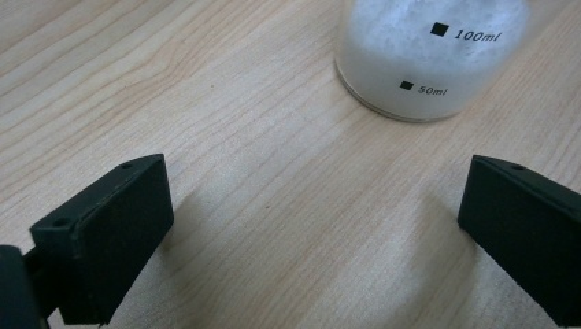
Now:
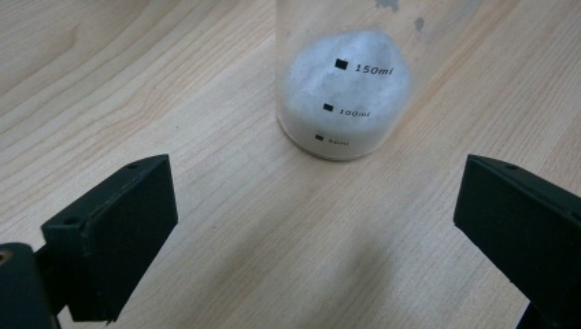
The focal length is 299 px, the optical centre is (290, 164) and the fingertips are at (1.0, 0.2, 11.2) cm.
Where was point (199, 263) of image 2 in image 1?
[250, 252]
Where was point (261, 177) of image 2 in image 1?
[323, 144]
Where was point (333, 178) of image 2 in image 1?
[415, 144]
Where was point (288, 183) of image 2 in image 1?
[358, 150]
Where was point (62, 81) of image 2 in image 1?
[71, 37]
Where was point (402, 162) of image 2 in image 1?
[500, 123]
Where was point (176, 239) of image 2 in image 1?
[219, 222]
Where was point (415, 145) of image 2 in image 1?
[514, 103]
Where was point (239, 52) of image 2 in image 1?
[282, 1]
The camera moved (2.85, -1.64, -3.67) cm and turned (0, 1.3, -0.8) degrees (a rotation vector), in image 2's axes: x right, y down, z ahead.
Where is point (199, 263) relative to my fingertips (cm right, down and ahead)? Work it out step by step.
In image 1: (250, 252)
Lens distortion: small
Without the rotation = (250, 252) rotated by (0, -1.3, 0.8) degrees = (242, 252)
Disparity in x = 242 - 199 = 43 px
Pixels from centre = 242 - 290 = -48 px
Depth = (focal length * move right - pixels from centre * move ahead) / disparity = (299 * 2.85 - (-48) * (-3.67)) / 43 = (852.15 - 176.16) / 43 = 675.99 / 43 = 15.7 cm
Right of the camera = (x - centre x) * depth / focal length = (199 - 290) * 15.7 / 299 = -4.8 cm
Down from the camera = (y - centre y) * depth / focal length = (263 - 164) * 15.7 / 299 = 5.2 cm
Offset = (right, down, depth) - fingertips = (-4.8, 5.2, 15.7) - (1.0, 0.2, 11.2) = (-5.8, 5.0, 4.5) cm
Would the fingertips close on that exact spot? no
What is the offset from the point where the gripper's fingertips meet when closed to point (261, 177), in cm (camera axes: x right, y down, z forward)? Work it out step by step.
In image 1: (323, 144)
Lens distortion: small
Without the rotation = (323, 144) rotated by (0, -1.3, 0.8) degrees = (316, 144)
Disparity in x = 316 - 261 = 55 px
Pixels from centre = 316 - 290 = 26 px
Depth = (focal length * move right - pixels from centre * move ahead) / disparity = (299 * 2.85 - 26 * (-3.67)) / 55 = (852.15 - (-95.42)) / 55 = 947.57 / 55 = 17.2 cm
Right of the camera = (x - centre x) * depth / focal length = (261 - 290) * 17.2 / 299 = -1.7 cm
Down from the camera = (y - centre y) * depth / focal length = (177 - 164) * 17.2 / 299 = 0.7 cm
Offset = (right, down, depth) - fingertips = (-1.7, 0.7, 17.2) - (1.0, 0.2, 11.2) = (-2.7, 0.5, 6.0) cm
Would the fingertips close on that exact spot? no
